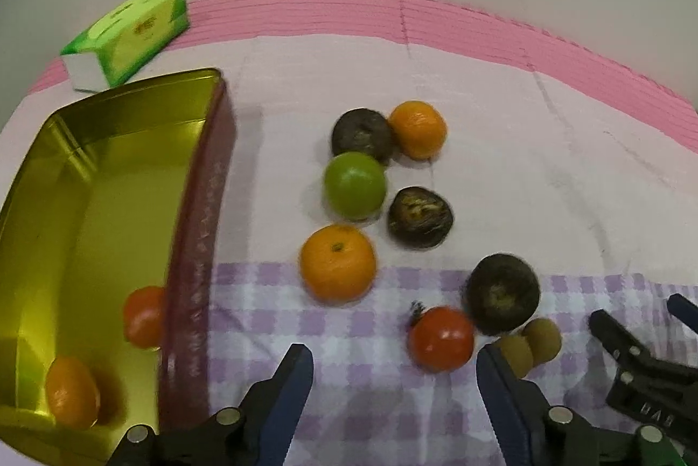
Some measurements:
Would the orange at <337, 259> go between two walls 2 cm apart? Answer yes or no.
no
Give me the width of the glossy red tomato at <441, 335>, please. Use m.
0.03 m
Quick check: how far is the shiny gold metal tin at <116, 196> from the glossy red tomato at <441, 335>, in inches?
9 in
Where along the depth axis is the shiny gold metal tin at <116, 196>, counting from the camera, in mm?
166 mm
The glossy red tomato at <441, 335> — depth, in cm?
15 cm
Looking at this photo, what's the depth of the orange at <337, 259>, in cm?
15 cm
